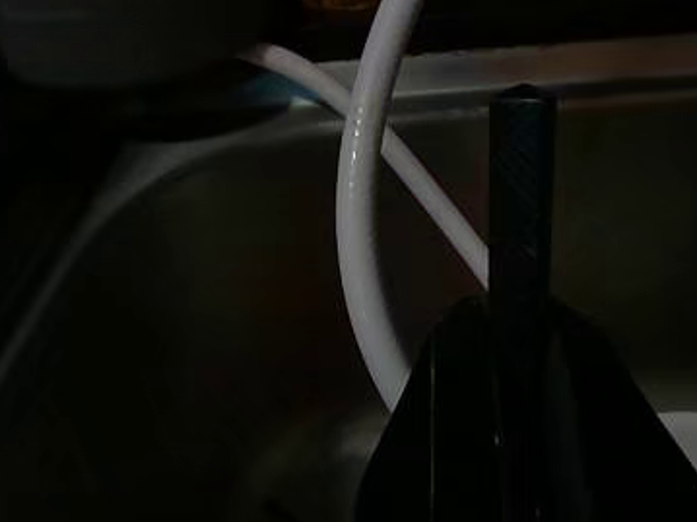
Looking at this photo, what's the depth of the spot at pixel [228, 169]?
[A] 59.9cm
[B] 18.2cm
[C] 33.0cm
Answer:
[C]
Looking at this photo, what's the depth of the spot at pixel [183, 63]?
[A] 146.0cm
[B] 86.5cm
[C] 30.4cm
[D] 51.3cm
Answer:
[C]
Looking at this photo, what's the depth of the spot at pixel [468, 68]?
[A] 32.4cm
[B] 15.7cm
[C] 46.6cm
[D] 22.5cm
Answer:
[A]
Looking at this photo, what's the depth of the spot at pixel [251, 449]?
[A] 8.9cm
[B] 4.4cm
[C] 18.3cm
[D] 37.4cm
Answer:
[D]
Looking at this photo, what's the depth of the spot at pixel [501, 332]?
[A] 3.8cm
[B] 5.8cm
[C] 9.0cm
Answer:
[C]
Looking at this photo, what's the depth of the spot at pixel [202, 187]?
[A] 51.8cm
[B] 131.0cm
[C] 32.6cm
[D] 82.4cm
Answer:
[C]
